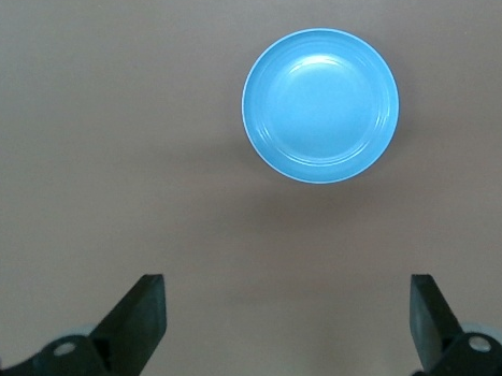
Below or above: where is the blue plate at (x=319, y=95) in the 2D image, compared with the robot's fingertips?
The blue plate at (x=319, y=95) appears above the robot's fingertips in the 2D image.

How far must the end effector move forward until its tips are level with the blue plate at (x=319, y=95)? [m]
It's 0.386m.

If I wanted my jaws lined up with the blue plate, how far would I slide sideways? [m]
0.016m right.

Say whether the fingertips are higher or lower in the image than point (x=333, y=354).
In the image, the fingertips appear higher than point (x=333, y=354).

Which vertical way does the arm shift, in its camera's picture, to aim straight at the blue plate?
Needs to go up.

